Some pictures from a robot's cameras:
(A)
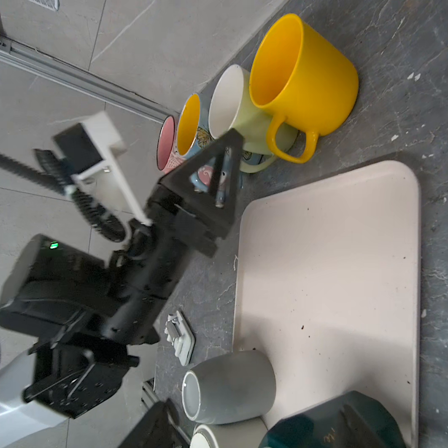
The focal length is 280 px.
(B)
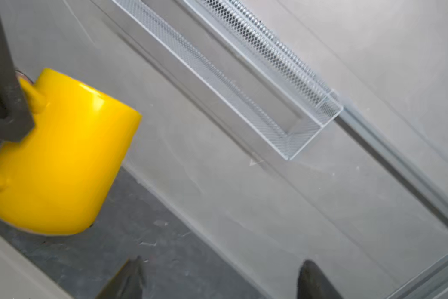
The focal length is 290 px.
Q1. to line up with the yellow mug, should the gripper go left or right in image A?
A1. right

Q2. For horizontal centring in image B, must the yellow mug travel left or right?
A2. right

